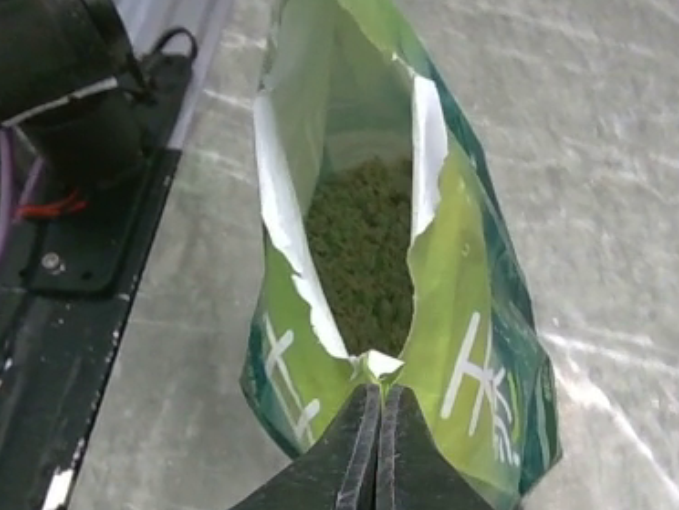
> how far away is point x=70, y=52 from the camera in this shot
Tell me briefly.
Estimated at 0.378 m.
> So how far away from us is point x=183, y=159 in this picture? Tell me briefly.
About 0.495 m.
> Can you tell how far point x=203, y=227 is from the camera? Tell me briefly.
Depth: 0.459 m.
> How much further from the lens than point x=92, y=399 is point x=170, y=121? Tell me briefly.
About 0.110 m.
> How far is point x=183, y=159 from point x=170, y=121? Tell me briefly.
Approximately 0.033 m.
